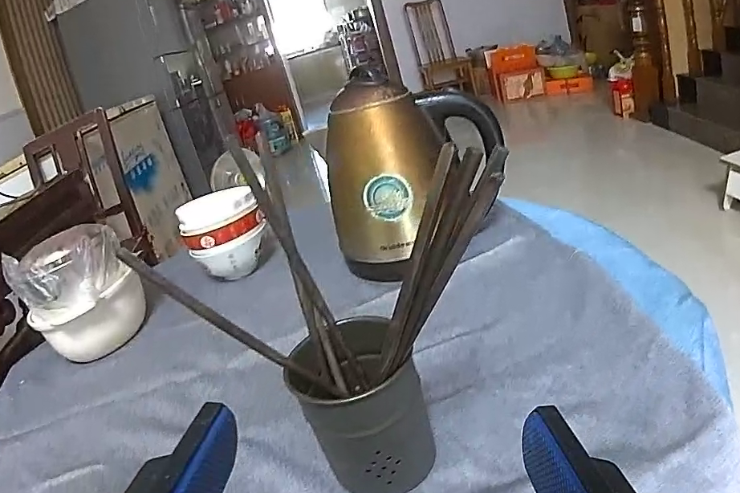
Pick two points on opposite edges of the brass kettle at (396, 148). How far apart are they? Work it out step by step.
True size ≈ 19.8 cm
Opposite edges: (336, 229), (441, 90)
Size in the image = √((441 - 336)² + (229 - 90)²) = 174 px
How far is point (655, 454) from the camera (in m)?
0.263
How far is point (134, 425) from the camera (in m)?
0.439
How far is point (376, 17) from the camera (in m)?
4.170
